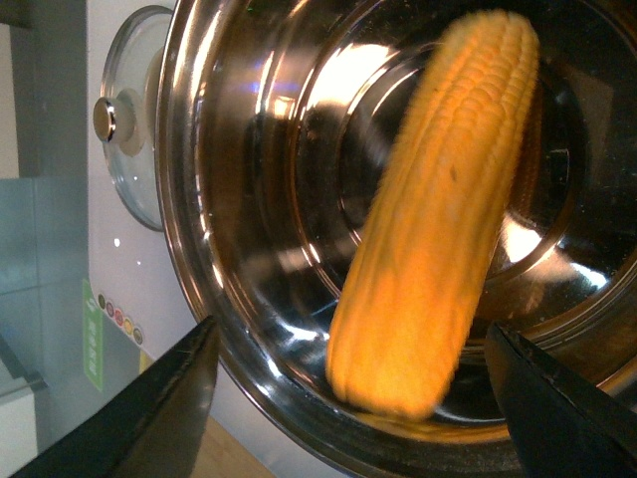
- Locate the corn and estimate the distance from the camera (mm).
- [438, 218], 143 mm
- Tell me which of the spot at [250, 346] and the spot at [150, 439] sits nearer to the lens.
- The spot at [150, 439]
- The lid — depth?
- 409 mm
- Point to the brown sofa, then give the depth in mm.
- No brown sofa in view
